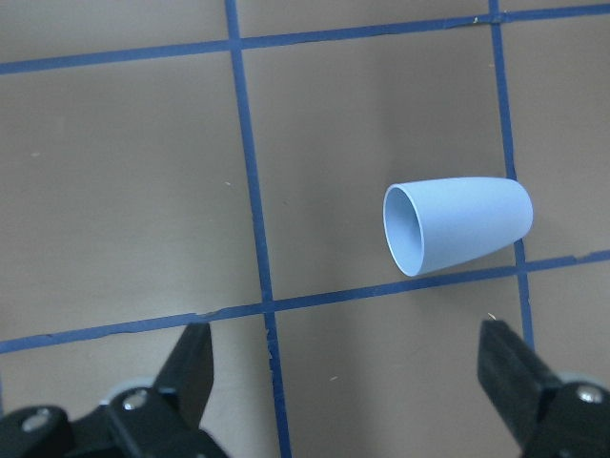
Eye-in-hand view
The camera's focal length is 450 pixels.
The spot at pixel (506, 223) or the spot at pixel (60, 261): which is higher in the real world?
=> The spot at pixel (506, 223)
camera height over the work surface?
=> Around 40.5 centimeters
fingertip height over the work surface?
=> Around 24.8 centimeters
